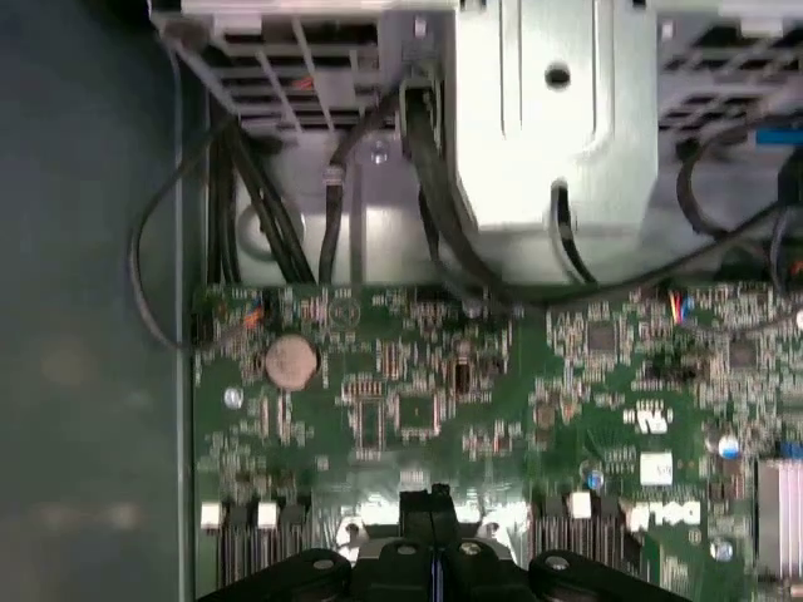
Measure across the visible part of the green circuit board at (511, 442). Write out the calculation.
Real span ~ 23.4 cm
Endpoints: (194, 439), (776, 446)
Apparent span = sqrt((776 - 194)**2 + (446 - 439)**2) = 582 px
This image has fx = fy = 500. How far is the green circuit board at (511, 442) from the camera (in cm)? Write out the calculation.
Distance = focal length * real span / apparent span = 500 * 23.4 / 582 = 20.1 cm
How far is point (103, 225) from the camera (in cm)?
14.1
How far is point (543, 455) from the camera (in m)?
0.198
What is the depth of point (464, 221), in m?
0.124
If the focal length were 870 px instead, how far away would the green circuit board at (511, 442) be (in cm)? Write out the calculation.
Distance = focal length * real span / apparent span = 870 * 23.4 / 582 = 35.0 cm
